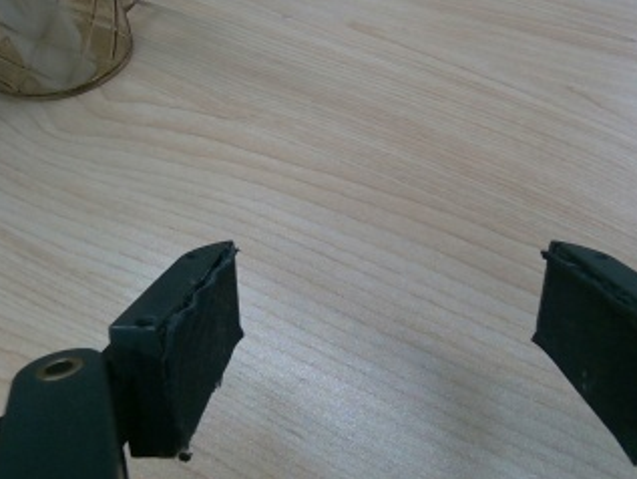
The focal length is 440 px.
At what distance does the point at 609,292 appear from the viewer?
69 mm

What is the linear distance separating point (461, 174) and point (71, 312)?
150mm

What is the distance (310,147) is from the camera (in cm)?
18.5

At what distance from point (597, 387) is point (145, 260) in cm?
14.0

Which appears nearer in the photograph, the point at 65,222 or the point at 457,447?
the point at 457,447

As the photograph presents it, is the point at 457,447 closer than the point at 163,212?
Yes

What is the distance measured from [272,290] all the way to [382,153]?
7.5cm

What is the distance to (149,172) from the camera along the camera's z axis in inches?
7.13

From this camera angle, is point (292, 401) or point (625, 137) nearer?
point (292, 401)

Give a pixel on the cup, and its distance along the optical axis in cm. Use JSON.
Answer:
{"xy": [37, 45], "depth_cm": 18.9}

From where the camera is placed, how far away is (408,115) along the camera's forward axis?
7.62 inches

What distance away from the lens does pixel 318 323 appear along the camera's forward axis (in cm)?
14.2

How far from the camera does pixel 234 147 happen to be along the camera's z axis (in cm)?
18.7

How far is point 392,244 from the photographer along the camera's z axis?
0.157 m

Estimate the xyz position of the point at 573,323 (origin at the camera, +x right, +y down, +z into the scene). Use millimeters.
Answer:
(48, 16, 78)

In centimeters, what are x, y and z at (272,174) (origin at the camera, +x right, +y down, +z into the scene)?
(-1.8, -2.6, 17.8)

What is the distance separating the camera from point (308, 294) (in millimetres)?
148

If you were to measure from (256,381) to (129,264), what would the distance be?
6.3 centimetres
